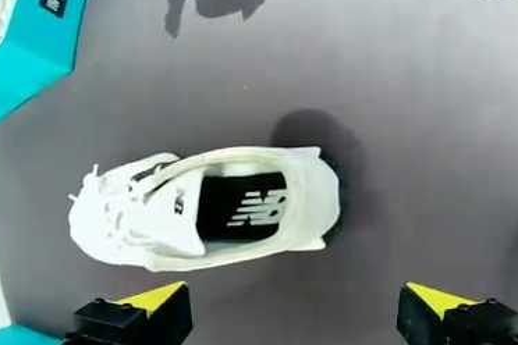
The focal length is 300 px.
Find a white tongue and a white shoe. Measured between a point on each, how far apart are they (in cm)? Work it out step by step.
White tongue: pixel (170, 207), depth ≈ 19.0 cm
White shoe: pixel (233, 205), depth ≈ 24.2 cm
Gap in the image plane ≈ 3.4 cm
Depth gap = 24.2 − 19.0 = 5.2 cm
Total distance = √(gap in the image plane² + depth gap²) = √(3.4² + 5.2²) = 6.2 cm
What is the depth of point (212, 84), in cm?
29.1
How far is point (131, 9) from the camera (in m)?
0.314
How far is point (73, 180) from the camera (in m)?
0.310
